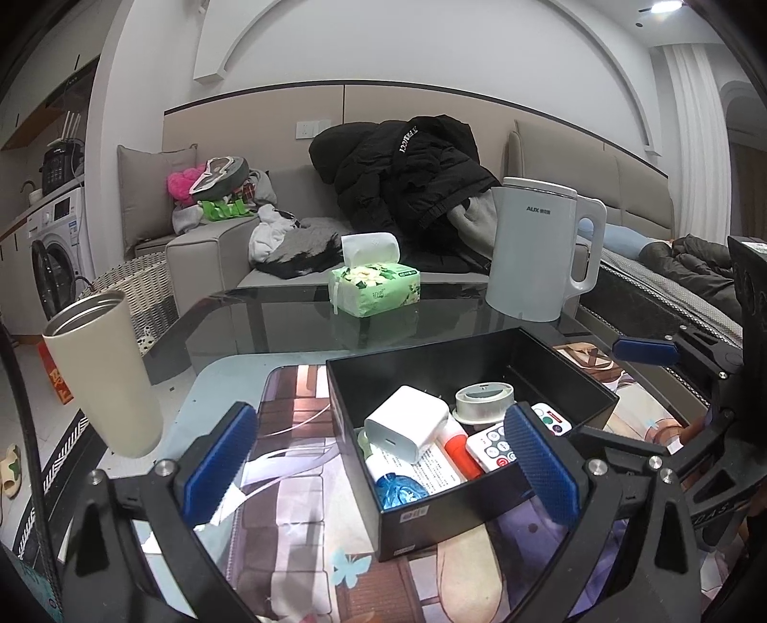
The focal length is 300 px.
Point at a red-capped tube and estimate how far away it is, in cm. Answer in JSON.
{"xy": [458, 446], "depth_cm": 19.3}
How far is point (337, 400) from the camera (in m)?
0.161
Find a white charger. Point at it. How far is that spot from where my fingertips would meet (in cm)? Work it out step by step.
Where the fingertips would meet: pixel (381, 395), depth ~ 13.1 cm
White charger: pixel (408, 424), depth ~ 17.7 cm
Ahead = object depth - fingertip depth = 17.7 - 13.1 = 4.6 cm
Right of the fingertips ~ 1.7 cm
Down from the fingertips ~ 3.2 cm
Distance = sqrt(ahead**2 + right**2 + down**2) = sqrt(4.6**2 + 1.7**2 + 3.2**2) = 5.9 cm
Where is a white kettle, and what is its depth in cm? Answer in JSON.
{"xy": [537, 249], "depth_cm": 40.0}
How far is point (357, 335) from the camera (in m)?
0.385
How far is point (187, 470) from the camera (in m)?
0.061
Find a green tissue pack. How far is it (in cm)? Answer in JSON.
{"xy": [374, 288], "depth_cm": 40.9}
